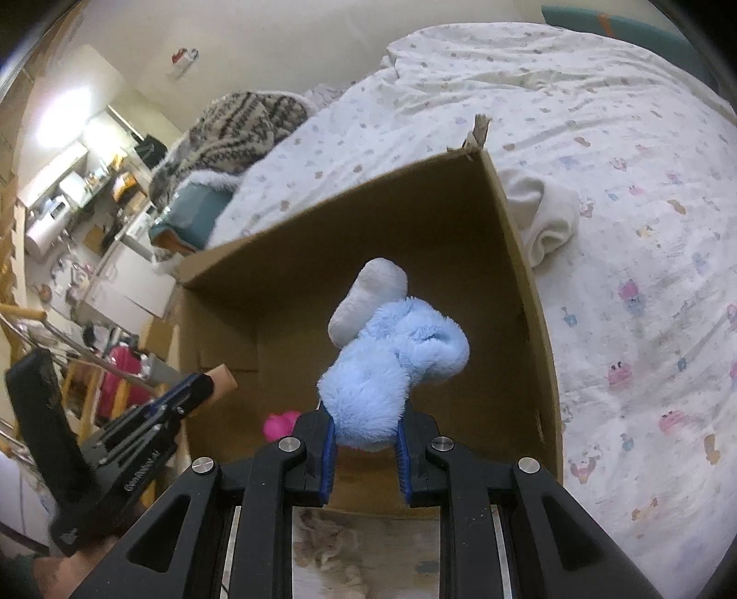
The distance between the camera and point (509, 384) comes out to 18.8 cm.
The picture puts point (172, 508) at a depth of 4.7 cm.
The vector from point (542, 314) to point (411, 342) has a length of 6.1 cm.
